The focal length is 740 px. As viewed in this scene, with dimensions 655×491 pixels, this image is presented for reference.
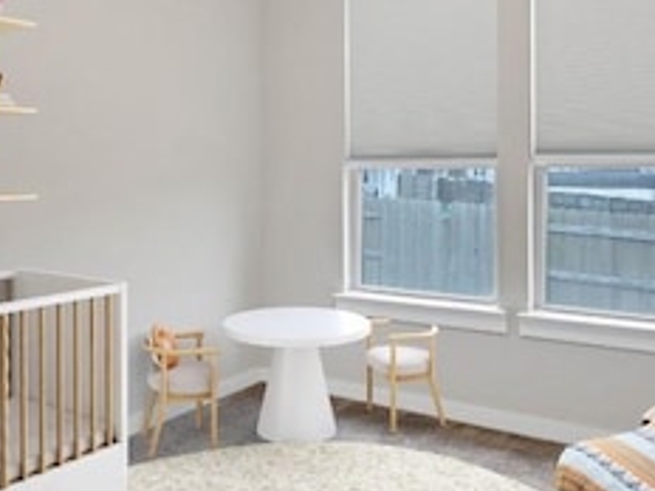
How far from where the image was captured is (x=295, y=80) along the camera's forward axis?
4097mm

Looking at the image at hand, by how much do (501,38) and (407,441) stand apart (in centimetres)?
191

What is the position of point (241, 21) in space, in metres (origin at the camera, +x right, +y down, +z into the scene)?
(-0.49, -1.26, 4.01)

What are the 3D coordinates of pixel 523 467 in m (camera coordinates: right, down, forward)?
(0.79, 0.88, 3.18)

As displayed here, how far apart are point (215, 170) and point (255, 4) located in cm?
101

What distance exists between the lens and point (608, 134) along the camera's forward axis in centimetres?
332

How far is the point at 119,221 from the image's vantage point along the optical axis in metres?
3.38

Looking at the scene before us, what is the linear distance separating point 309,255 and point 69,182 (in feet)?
4.83

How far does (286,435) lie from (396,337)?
0.65 meters

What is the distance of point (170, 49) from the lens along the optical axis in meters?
3.57

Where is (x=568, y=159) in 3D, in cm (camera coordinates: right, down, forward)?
(109, -41, 341)

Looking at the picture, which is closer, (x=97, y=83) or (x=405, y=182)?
(x=97, y=83)

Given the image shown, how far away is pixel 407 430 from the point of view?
11.8 ft

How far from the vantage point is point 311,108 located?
407 cm

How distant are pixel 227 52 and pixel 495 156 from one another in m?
1.52

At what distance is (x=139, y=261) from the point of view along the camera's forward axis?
3502mm

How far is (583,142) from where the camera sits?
3.38 m

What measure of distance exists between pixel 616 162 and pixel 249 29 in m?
2.05

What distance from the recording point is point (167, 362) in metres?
3.31
